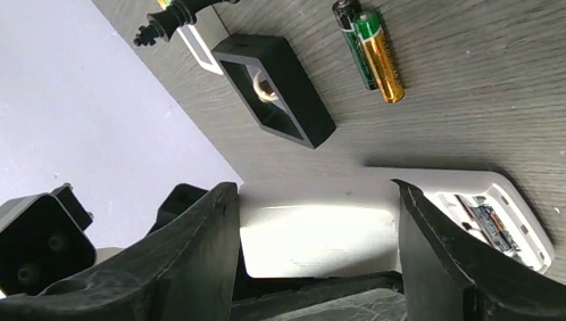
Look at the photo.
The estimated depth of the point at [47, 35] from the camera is 639 mm.
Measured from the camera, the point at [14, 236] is 210 mm away.
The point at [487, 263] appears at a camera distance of 84 mm.
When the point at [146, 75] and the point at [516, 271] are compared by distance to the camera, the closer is the point at [516, 271].
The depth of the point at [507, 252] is 222 mm.
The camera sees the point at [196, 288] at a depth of 91 mm.
